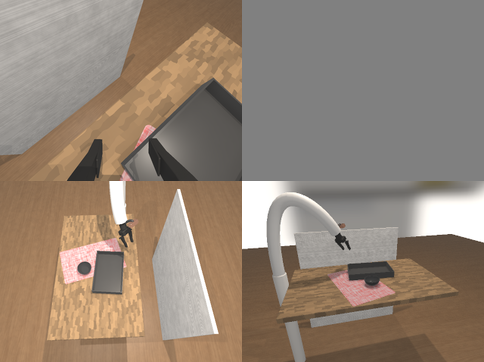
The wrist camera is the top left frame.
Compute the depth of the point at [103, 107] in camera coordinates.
around 1170 millimetres
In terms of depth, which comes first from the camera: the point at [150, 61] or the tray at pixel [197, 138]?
the tray at pixel [197, 138]
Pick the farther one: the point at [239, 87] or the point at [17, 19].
the point at [239, 87]
